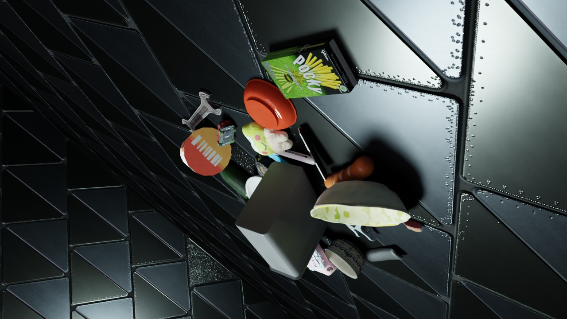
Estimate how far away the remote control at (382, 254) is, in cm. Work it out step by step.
Edges: (366, 259), (402, 256)
True size across the view ≈ 9.2 cm
Apparent size = √((402 - 366)² + (259 - 256)²) = 36 px
Focal length ≈ 410 px
Distance from the camera = focal length × true size / apparent size = 410 × 9.2 / 36 = 104.8 cm
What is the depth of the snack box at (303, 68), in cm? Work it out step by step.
Edges: (270, 78), (347, 62)
True size across the view ≈ 12.4 cm
Apparent size = √((347 - 270)² + (78 - 62)²) = 79 px
Distance from the camera = focal length × true size / apparent size = 410 × 12.4 / 79 = 64.4 cm
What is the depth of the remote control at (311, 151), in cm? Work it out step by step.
Edges: (299, 127), (326, 179)
True size across the view ≈ 11.8 cm
Apparent size = √((326 - 299)² + (179 - 127)²) = 59 px
Distance from the camera = focal length × true size / apparent size = 410 × 11.8 / 59 = 82.0 cm
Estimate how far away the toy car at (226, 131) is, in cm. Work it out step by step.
Edges: (226, 120), (226, 145)
True size across the view ≈ 6.2 cm
Apparent size = 145 - 120 = 25 px
Distance from the camera = focal length × true size / apparent size = 410 × 6.2 / 25 = 101.7 cm
